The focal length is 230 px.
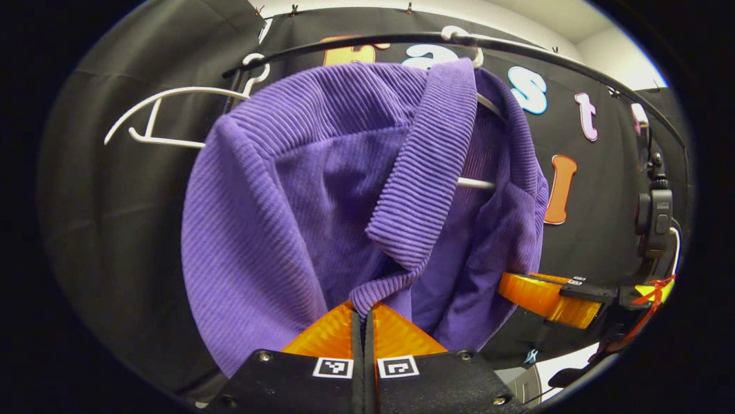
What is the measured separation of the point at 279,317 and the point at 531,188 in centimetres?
22.3

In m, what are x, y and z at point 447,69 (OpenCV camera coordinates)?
(0.066, -0.126, 0.138)

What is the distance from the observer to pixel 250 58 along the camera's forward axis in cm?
23.4

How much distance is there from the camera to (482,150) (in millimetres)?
182

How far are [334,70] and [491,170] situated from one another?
0.553 feet

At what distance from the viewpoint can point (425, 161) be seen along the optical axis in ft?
0.40

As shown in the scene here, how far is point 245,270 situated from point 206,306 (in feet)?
0.12

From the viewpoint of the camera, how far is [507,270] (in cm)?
17.1

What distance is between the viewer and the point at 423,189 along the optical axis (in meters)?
0.12

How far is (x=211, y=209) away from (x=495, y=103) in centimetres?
24.4

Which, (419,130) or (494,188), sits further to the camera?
(494,188)

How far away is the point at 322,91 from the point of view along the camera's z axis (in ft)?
0.38

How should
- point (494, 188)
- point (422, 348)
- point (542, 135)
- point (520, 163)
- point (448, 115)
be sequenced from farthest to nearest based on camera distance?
point (542, 135)
point (494, 188)
point (520, 163)
point (448, 115)
point (422, 348)

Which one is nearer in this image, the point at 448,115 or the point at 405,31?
the point at 448,115

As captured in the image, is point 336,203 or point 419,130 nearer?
point 419,130

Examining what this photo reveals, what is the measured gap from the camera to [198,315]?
0.08 m

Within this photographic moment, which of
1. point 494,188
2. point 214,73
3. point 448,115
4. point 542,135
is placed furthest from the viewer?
point 542,135

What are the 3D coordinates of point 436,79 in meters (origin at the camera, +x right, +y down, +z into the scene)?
(0.052, -0.107, 0.133)

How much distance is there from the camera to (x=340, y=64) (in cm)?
11.7

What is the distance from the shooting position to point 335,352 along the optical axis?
0.250 ft

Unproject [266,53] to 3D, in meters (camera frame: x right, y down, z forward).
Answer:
(-0.430, -0.734, 0.643)

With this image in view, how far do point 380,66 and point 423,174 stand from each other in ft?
0.31

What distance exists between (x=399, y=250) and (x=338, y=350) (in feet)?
0.22
